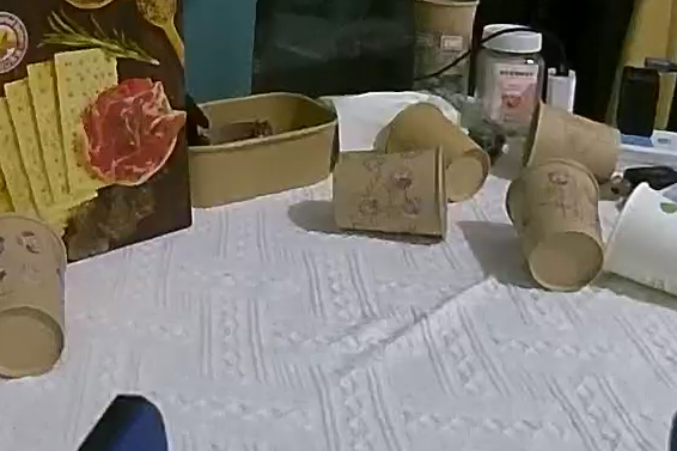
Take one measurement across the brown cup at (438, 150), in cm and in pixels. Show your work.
Real size ≈ 9.7 cm
Edges: (395, 118), (482, 183)
Apparent size = √((482 - 395)² + (183 - 118)²) = 109 px
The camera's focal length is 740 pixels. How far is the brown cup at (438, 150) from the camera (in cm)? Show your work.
Depth = focal length × real size / apparent size = 740 × 9.7 / 109 = 65.9 cm
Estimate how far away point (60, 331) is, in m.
0.379
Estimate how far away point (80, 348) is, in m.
0.412
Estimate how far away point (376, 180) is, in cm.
55.2
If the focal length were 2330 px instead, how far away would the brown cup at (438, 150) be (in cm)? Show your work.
Depth = focal length × real size / apparent size = 2330 × 9.7 / 109 = 207.3 cm
